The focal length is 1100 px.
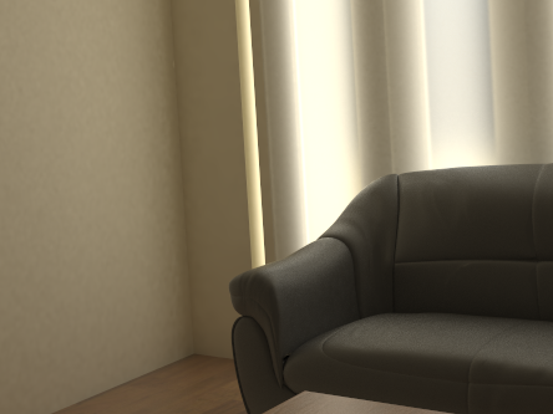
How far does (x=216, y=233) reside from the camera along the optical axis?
16.2ft

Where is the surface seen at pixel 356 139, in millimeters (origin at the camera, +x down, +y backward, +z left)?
(-272, -4484, -319)

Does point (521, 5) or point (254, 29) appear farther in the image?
point (254, 29)

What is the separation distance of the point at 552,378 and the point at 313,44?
1.89 metres

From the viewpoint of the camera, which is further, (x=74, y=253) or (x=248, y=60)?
(x=248, y=60)

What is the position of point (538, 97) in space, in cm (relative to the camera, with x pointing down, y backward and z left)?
(-40, -407, -93)

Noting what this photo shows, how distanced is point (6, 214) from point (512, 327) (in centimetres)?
185

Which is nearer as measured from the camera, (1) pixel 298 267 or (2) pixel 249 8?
(1) pixel 298 267

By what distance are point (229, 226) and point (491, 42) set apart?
1.43 m

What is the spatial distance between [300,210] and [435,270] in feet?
2.99

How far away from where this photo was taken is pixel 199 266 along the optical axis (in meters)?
5.02

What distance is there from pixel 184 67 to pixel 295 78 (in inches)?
23.1

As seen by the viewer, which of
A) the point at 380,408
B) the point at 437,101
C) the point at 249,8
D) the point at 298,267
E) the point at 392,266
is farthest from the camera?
the point at 249,8

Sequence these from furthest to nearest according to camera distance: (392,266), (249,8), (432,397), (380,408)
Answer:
1. (249,8)
2. (392,266)
3. (432,397)
4. (380,408)

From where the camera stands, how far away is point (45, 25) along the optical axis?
13.9ft

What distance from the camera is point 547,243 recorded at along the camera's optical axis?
12.1 feet

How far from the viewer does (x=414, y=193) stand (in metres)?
4.03

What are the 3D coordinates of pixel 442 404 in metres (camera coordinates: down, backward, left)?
(0.56, -3.28, -0.47)

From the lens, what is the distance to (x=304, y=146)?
182 inches

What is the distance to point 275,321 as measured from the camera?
3.57 m

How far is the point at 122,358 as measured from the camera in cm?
468

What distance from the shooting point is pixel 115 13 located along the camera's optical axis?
4.57 metres

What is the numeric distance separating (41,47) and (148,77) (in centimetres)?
68
